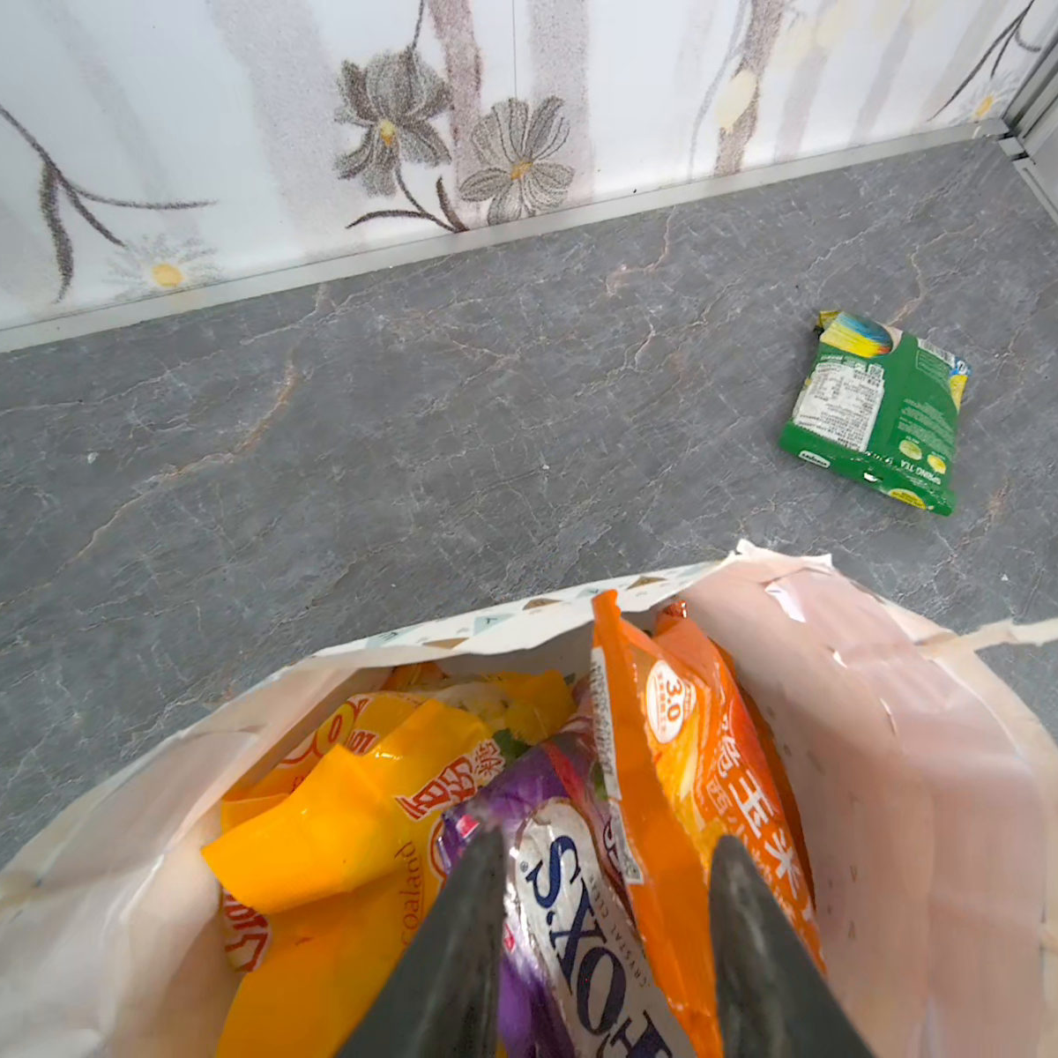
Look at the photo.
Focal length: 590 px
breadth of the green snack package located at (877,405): 0.124 m.
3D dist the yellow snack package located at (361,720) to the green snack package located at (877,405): 0.416 m.
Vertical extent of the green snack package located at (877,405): 0.037 m.
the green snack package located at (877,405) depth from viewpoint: 0.456 m.
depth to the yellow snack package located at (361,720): 0.196 m.
